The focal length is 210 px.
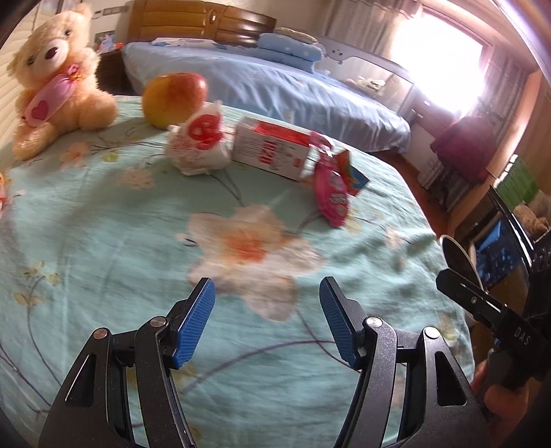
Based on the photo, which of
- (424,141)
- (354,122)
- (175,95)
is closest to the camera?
(175,95)

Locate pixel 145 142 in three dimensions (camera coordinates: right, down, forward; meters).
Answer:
(-0.143, -0.101, 0.213)

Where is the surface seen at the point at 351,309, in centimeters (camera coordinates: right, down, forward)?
(3.7, 3.6, 8.2)

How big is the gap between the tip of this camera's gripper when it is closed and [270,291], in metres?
0.015

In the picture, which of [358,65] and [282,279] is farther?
[358,65]

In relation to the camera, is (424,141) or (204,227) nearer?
(204,227)

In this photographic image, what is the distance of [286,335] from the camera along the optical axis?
0.405 feet

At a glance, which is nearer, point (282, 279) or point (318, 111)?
point (282, 279)

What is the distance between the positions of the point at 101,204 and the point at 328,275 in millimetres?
201

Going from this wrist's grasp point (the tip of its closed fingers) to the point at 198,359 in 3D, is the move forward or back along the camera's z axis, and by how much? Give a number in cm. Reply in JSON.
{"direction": "back", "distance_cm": 3.1}

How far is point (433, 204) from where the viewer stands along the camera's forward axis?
1.684m

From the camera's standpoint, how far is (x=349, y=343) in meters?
0.069

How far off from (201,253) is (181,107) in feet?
0.626

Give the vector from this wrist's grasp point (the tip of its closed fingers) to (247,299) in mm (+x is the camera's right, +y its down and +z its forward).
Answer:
(-11, 13, 3)

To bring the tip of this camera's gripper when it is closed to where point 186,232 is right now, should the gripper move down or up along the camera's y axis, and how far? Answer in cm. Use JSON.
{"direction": "up", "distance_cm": 3.0}

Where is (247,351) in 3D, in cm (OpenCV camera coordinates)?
(-1.0, 7.4, 11.1)

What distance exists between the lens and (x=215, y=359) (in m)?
0.103

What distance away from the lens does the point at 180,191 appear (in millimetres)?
180

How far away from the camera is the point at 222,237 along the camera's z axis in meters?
0.161

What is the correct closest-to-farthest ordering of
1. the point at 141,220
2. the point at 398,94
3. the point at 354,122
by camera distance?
the point at 141,220 → the point at 354,122 → the point at 398,94

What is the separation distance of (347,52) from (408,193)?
2083 millimetres

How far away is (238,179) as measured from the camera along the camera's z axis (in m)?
0.213

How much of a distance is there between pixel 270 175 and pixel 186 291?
0.508 feet

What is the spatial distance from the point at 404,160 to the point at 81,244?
287.9 centimetres

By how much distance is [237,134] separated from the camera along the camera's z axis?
0.693 ft

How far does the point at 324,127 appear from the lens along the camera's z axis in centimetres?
59.6

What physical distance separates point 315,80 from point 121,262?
0.798m
